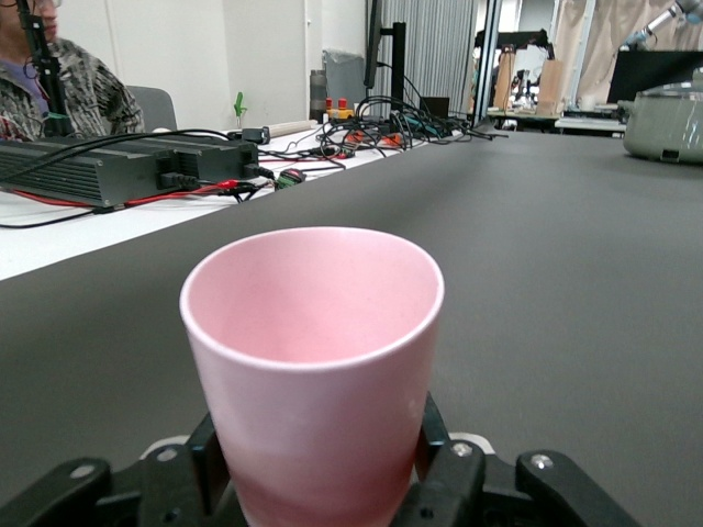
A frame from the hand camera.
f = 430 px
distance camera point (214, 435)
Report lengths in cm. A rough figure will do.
Its depth is about 13 cm.
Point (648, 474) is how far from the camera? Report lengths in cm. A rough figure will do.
16 cm.
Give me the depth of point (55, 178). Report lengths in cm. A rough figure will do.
50 cm from the camera.
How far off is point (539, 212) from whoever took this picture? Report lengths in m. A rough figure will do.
Estimated at 0.51 m.
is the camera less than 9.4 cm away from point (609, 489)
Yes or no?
no
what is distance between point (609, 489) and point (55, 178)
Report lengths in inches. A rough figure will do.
About 23 in apart.
